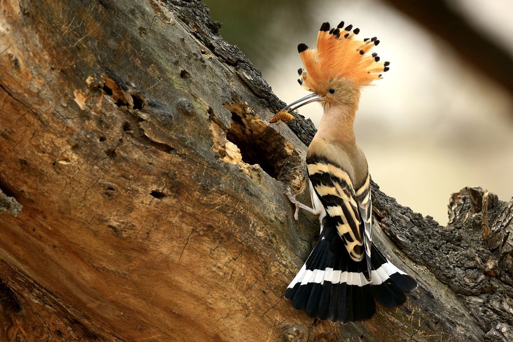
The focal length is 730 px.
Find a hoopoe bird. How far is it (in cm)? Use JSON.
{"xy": [341, 187], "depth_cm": 68.5}
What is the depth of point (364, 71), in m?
0.742
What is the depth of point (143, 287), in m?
0.568
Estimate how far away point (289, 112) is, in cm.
71.3
